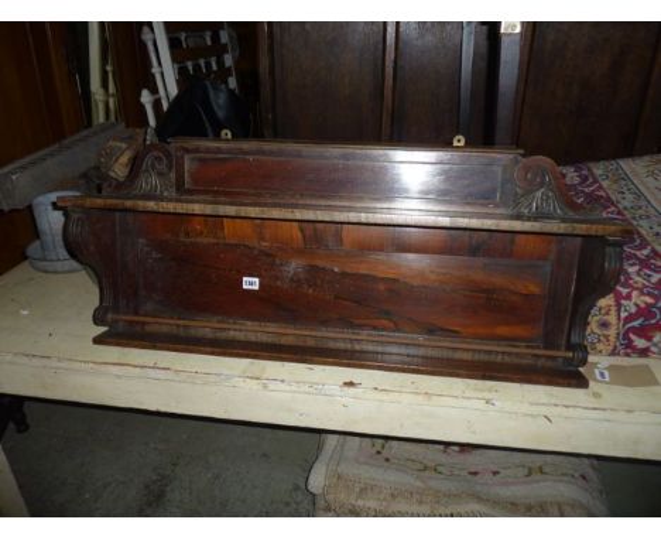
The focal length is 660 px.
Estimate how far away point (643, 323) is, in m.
1.348
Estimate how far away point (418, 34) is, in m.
2.187
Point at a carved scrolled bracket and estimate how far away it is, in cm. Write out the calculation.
Pixel: (91, 260)
Edge pixels: (71, 209), (108, 324)
Apparent span = √((108 - 71)² + (324 - 209)²) = 121 px
True span ≈ 24.6 cm
Depth = focal length × true span / apparent span = 660 × 24.6 / 121 = 134.2 cm
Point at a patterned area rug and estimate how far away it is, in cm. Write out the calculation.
Pixel: (449, 481)
Edge pixels: (311, 475), (602, 489)
Apparent span = √((602 - 311)² + (489 - 475)²) = 291 px
True span ≈ 66.7 cm
Depth = focal length × true span / apparent span = 660 × 66.7 / 291 = 151.3 cm
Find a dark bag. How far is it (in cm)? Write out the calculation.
Pixel: (205, 112)
Edge pixels: (161, 119), (247, 108)
Apparent span = √((247 - 161)² + (119 - 108)²) = 87 px
True span ≈ 27.4 cm
Depth = focal length × true span / apparent span = 660 × 27.4 / 87 = 207.9 cm
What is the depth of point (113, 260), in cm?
137.1
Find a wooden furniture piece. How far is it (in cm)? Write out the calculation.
Pixel: (348, 259)
Edge pixels: (68, 238), (615, 276)
Apparent span = √((615 - 68)² + (276 - 238)²) = 548 px
True span ≈ 106.9 cm
Depth = focal length × true span / apparent span = 660 × 106.9 / 548 = 128.7 cm
